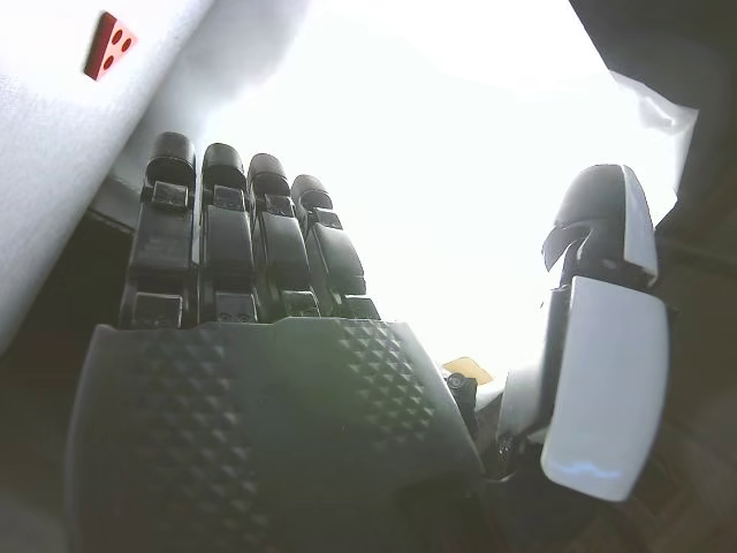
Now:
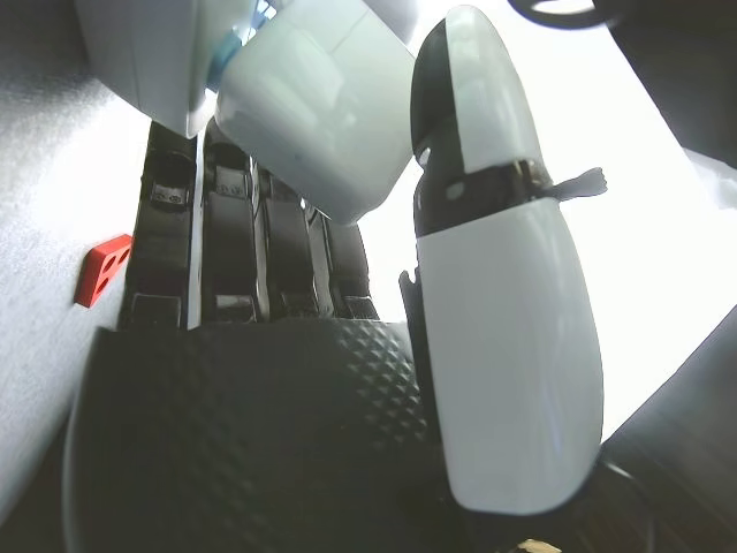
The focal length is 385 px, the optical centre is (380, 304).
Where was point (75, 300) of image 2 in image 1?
[84, 70]
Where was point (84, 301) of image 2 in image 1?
[92, 71]
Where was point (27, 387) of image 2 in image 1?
[33, 147]
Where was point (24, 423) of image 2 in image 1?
[19, 210]
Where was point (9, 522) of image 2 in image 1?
out of view
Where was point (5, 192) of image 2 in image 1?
out of view
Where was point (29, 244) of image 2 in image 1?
out of view
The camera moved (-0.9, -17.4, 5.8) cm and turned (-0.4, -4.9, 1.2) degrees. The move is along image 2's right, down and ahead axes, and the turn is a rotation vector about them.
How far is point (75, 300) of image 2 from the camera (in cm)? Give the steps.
Match in image 1: (84, 70)
Lens distortion: too large to triangulate
Depth by eye ≈ 24.3 cm
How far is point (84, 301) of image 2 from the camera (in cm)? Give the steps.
Match in image 1: (92, 71)
Lens distortion: too large to triangulate
Depth by eye ≈ 24.2 cm
